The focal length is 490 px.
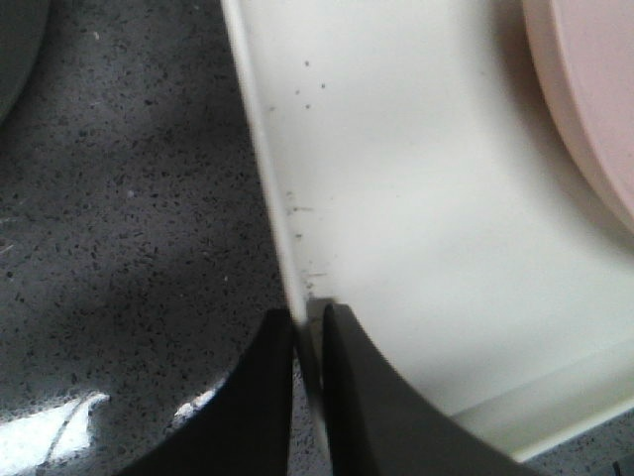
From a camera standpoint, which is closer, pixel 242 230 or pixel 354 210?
pixel 354 210

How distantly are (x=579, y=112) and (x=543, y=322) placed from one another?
6.2 cm

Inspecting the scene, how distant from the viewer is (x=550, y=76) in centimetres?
13.3

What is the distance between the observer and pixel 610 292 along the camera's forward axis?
15.7 centimetres

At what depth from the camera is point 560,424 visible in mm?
141

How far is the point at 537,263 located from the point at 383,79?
0.236 ft

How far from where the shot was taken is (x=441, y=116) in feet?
0.451

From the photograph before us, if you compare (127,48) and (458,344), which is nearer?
(458,344)

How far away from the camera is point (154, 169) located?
220 millimetres

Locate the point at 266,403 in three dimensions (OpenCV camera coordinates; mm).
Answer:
(-6, 29, 76)

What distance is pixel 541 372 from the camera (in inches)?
5.90

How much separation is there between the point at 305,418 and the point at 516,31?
0.188 meters

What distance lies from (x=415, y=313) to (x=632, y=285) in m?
0.079

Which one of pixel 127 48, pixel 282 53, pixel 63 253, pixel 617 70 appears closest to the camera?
pixel 282 53

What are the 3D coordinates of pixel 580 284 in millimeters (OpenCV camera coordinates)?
(85, 21, 153)

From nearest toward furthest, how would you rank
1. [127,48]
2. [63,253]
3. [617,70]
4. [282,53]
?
[282,53]
[617,70]
[127,48]
[63,253]

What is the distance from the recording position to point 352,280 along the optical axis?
13.1cm

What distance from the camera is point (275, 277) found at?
0.755 feet

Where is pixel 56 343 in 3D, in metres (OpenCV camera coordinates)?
(-0.104, 0.053, 0.208)

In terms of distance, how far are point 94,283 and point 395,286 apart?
14.0 cm

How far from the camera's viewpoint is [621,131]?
146mm

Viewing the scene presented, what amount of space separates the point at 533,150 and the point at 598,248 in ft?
0.128

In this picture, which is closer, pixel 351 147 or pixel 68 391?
pixel 351 147
